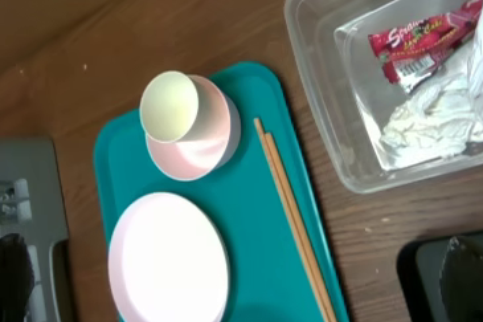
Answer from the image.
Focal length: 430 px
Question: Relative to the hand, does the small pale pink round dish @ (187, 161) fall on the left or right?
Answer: Pretty sure it's left.

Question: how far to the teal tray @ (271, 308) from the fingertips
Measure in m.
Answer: Around 0.416 m, I'd say.

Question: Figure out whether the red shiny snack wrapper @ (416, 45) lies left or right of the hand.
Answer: Confirmed: right.

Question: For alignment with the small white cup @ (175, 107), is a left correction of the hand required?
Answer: yep

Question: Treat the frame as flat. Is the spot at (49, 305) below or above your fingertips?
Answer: In the frame, the spot at (49, 305) is below the fingertips.

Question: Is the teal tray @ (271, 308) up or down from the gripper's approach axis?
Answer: It's down.

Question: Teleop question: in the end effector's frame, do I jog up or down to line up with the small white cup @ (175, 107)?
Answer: Shift down.

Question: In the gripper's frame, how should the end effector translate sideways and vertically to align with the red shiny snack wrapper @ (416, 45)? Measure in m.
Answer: You'd move 0.159 m right and 0.042 m down.

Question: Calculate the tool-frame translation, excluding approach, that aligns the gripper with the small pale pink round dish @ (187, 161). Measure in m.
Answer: You'd move 0.057 m left and 0.195 m down.

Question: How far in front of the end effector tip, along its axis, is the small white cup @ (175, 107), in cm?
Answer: Something like 34.1 cm.

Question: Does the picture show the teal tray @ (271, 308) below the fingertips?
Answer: Yep.

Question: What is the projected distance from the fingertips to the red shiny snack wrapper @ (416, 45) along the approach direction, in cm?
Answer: 29.5 cm.

